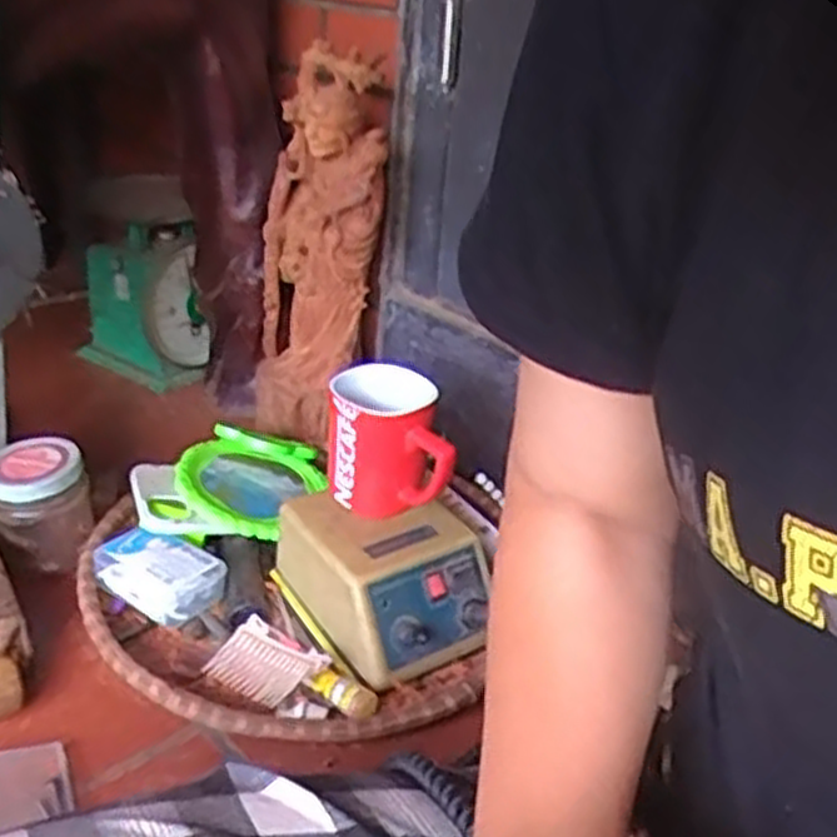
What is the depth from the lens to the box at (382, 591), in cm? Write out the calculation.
Edges: (274, 569), (489, 569)
True size across the view ~ 15.8 cm
Size in pixels = 489 - 274 = 215 px
Focal length ~ 970 px
Depth = focal length * true size / size in pixels = 970 * 15.8 / 215 = 71.3 cm
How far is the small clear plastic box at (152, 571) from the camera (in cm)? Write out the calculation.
Edges: (104, 542), (213, 606)
True size across the view ~ 9.3 cm
Size in pixels = sqrt((213 - 104)**2 + (606 - 542)**2) = 126 px
Depth = focal length * true size / size in pixels = 970 * 9.3 / 126 = 71.6 cm
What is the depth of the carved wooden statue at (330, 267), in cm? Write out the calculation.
Edges: (354, 50), (291, 437)
True size across the view ~ 35.1 cm
Size in pixels = sqrt((354 - 291)**2 + (437 - 50)**2) = 392 px
Depth = focal length * true size / size in pixels = 970 * 35.1 / 392 = 86.9 cm
